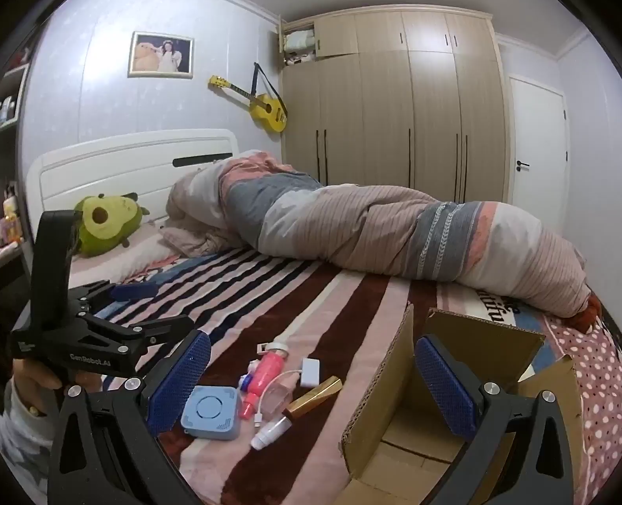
In the depth comparison of the surface at <201, 421> and the surface at <307, 338>, the closer one is the surface at <201, 421>.
In the depth comparison of the surface at <388, 89> and the surface at <270, 427>, the closer one is the surface at <270, 427>.
In the depth comparison of the surface at <362, 328> and the surface at <404, 238>, the closer one is the surface at <362, 328>.
The depth of the surface at <341, 389> is 317 millimeters.
